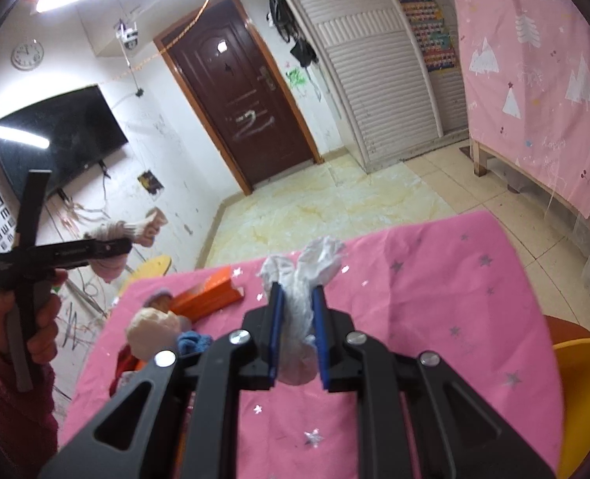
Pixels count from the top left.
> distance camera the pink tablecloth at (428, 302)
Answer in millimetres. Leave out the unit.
149
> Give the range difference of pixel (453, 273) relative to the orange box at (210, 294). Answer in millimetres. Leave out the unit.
-86
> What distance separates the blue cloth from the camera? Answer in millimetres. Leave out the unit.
180
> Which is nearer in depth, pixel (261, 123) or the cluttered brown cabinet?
No cluttered brown cabinet in view
